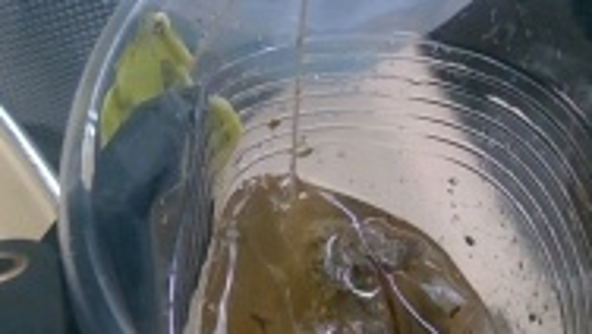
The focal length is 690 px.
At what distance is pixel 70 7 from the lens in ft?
0.77

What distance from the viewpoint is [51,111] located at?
0.27 metres

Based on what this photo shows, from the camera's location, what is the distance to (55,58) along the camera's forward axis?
0.25 m

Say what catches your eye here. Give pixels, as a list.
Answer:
- cup [420,29]

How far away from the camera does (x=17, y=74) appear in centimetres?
26.0

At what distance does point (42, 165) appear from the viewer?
0.523 ft
